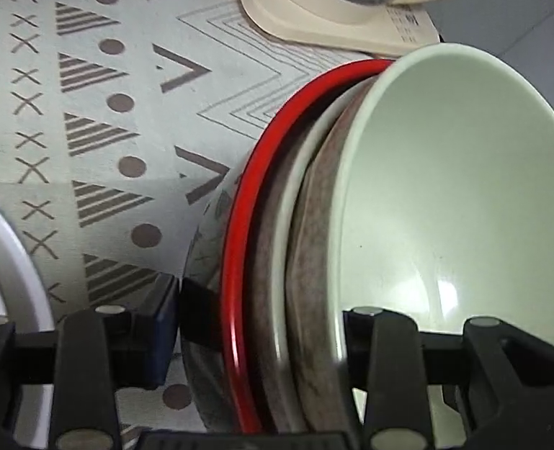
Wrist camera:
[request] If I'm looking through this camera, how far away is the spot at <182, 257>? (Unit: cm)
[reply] 30.5 cm
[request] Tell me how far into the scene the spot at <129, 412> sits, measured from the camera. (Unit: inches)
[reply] 10.1 in
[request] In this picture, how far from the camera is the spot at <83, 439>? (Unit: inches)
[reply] 2.5 in
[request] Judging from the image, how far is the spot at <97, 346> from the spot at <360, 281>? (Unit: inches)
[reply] 5.1 in
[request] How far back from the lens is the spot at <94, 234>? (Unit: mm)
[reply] 283 mm
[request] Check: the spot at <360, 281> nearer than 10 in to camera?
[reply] Yes
